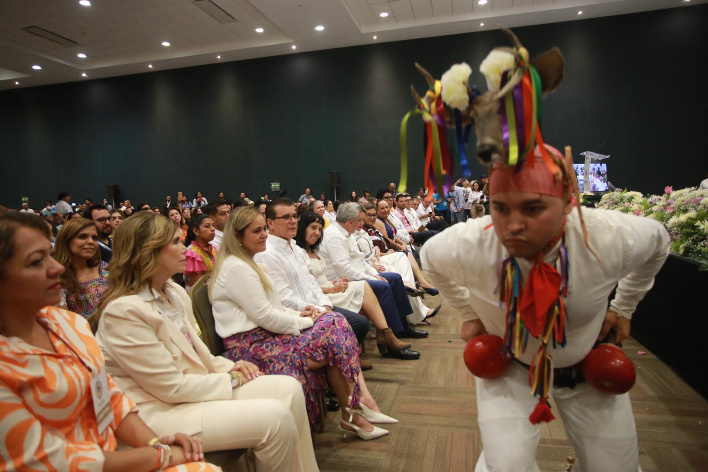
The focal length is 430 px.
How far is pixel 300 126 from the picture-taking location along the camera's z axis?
525 inches

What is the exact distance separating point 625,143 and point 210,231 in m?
11.6

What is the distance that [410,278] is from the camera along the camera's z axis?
4.71 metres

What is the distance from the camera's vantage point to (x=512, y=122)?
1.01 meters

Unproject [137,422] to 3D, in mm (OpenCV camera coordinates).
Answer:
(-678, 584, 1366)

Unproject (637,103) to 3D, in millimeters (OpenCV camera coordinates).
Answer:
(7353, -3429, 11265)

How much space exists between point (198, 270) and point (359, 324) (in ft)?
4.66

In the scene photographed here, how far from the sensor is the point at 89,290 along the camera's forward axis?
2.58m

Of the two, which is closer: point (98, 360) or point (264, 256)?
point (98, 360)

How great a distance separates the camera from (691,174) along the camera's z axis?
1124 centimetres

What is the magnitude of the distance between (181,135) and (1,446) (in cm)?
1450

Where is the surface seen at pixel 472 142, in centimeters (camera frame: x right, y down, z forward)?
(134, -106, 494)

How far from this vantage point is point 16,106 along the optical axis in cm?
1560

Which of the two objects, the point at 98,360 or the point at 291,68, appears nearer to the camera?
the point at 98,360

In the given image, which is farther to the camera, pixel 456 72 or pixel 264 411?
pixel 264 411

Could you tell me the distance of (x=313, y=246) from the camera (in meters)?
3.53

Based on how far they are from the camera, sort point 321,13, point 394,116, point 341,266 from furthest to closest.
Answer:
1. point 394,116
2. point 321,13
3. point 341,266

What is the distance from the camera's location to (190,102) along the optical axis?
1393 centimetres

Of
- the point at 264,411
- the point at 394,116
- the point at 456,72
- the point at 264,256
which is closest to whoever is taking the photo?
the point at 456,72

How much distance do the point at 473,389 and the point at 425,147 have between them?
7.16ft

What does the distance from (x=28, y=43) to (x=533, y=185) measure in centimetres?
1458

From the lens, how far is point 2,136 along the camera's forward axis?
15.9m

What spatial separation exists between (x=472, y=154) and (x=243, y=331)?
8.18 m
